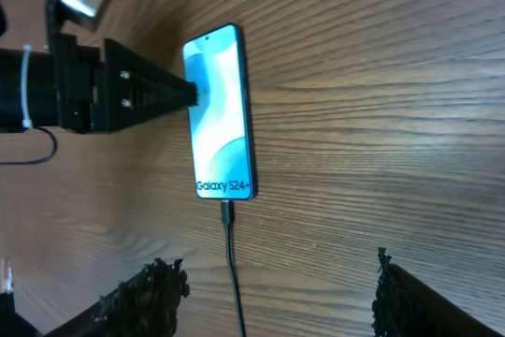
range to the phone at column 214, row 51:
27.7 centimeters
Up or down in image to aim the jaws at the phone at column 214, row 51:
Up
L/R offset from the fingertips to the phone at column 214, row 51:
6.3 centimeters to the left
